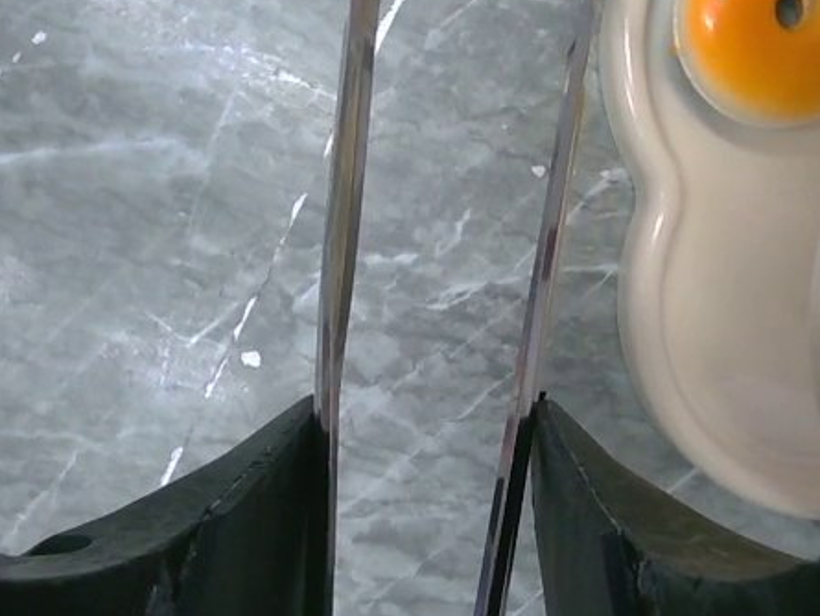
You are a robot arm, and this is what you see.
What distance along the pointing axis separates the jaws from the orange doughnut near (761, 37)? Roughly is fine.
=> It's 0.13 m.
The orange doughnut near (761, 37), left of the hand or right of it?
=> For the orange doughnut near (761, 37), it's right.
